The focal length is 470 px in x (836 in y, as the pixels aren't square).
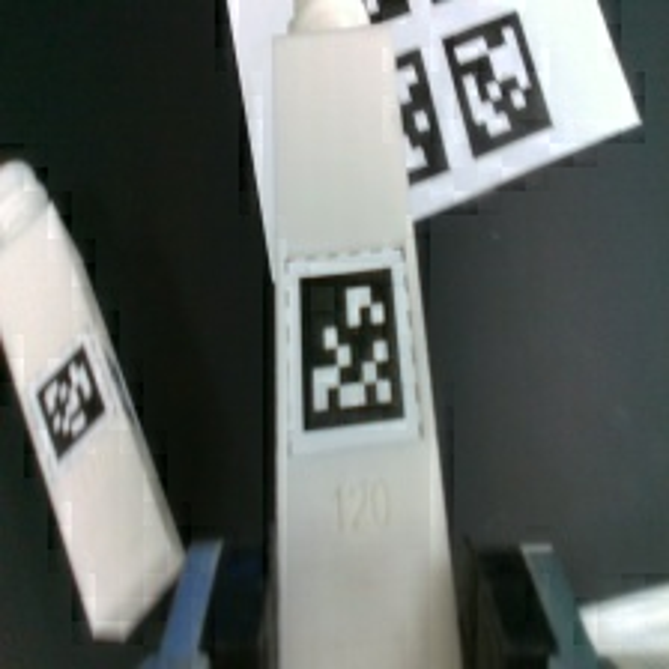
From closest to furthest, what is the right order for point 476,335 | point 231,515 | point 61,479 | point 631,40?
point 61,479, point 231,515, point 476,335, point 631,40

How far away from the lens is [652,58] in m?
0.269

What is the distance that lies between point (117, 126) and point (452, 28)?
18.1cm

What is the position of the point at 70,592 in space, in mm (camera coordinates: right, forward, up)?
(-108, 190, -60)

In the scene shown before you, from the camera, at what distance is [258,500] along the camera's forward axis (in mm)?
203

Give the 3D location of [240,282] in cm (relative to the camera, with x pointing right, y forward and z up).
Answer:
(-4.7, 22.4, 1.3)

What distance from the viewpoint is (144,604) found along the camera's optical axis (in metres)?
0.176

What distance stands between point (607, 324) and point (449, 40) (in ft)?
0.386

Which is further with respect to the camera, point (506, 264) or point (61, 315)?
point (506, 264)

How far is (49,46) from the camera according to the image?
246 millimetres

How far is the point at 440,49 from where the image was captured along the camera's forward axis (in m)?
0.261

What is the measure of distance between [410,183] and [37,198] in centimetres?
17.0

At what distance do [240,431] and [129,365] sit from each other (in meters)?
0.053

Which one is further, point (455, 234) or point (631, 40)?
point (631, 40)

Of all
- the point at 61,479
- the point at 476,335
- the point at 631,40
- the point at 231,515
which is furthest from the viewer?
the point at 631,40

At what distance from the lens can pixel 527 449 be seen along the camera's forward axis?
216mm

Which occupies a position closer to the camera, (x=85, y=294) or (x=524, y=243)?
(x=85, y=294)

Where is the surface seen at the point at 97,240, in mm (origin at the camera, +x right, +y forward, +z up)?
(-115, 224, 24)

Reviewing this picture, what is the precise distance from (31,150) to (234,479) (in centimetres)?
13.9

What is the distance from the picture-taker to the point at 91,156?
23.3 centimetres

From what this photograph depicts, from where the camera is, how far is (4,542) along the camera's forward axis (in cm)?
19.3

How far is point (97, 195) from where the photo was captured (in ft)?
0.751

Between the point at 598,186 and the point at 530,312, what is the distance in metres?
0.059
